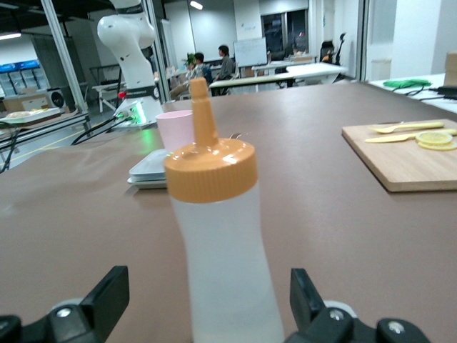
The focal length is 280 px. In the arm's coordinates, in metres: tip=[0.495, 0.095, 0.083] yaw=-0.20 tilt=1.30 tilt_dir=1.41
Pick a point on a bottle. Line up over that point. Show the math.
Bottle: at (223, 236)
Where the gripper would land: (212, 273)
Error right in the picture ~ 0.012 m
Error up in the picture ~ -0.007 m (measured parallel to the ground, though from here the point appears above the landing spot)
Picture right, in the arm's axes = (cos(yaw), sin(yaw)) = (cos(-0.20), sin(-0.20)) = (0.980, -0.199)
Picture up, in the arm's axes = (-sin(yaw), cos(yaw)) = (0.199, 0.980)
Move = error right * picture right + error up * picture up = 0.012 * (0.980, -0.199) + (-0.007) * (0.199, 0.980) = (0.010, -0.009) m
Target = tip + move = (0.495, 0.095) + (0.010, -0.009) = (0.505, 0.086) m
Length of the move = sqrt(0.010**2 + (-0.009)**2) = 0.013 m
Lined up already (within 0.02 m)? 0.013 < 0.02, so yes
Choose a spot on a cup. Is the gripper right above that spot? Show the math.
Cup: at (175, 128)
Where the gripper would land: (212, 273)
Error right in the picture ~ -0.084 m
Error up in the picture ~ 0.370 m
Picture right, in the arm's axes = (cos(yaw), sin(yaw)) = (cos(-0.20), sin(-0.20)) = (0.980, -0.199)
Picture up, in the arm's axes = (-sin(yaw), cos(yaw)) = (0.199, 0.980)
Move = error right * picture right + error up * picture up = -0.084 * (0.980, -0.199) + 0.370 * (0.199, 0.980) = (-0.009, 0.379) m
Target = tip + move = (0.495, 0.095) + (-0.009, 0.379) = (0.486, 0.474) m
Length of the move = sqrt((-0.009)**2 + 0.379**2) = 0.379 m
Lined up (within 0.02 m)? 0.379 >= 0.02, so no
